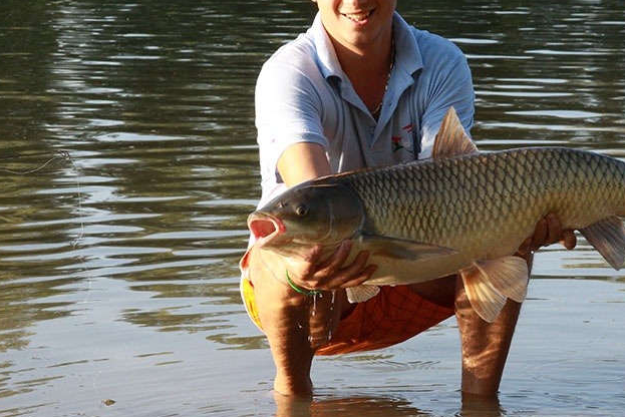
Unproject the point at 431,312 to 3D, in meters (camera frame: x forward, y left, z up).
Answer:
(4.50, -0.35, -0.31)

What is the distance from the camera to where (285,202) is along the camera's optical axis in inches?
136

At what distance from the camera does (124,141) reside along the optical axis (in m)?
9.08

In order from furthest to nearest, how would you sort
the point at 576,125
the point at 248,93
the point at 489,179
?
1. the point at 248,93
2. the point at 576,125
3. the point at 489,179

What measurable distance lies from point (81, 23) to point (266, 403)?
12629 millimetres

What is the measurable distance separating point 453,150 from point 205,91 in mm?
7617

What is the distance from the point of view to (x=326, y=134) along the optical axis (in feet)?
14.0

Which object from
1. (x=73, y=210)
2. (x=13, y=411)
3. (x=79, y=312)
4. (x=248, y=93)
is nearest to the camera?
(x=13, y=411)

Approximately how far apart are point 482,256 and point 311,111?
667mm

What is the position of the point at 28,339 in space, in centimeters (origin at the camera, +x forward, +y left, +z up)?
(535, 98, -45)

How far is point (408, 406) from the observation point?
4652 millimetres

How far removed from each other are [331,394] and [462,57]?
114 cm

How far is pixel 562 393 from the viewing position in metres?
4.73

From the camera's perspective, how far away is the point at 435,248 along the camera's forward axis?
11.7ft

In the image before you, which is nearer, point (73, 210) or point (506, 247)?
point (506, 247)

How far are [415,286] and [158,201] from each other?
10.5 feet

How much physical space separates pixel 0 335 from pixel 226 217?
72.5 inches

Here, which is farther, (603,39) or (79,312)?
(603,39)

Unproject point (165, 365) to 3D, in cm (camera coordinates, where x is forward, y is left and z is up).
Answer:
(506, 49, -52)

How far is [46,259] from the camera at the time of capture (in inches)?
251

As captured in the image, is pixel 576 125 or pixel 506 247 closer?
pixel 506 247

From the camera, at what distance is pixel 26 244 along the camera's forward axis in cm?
663

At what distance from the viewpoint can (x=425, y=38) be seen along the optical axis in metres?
4.41
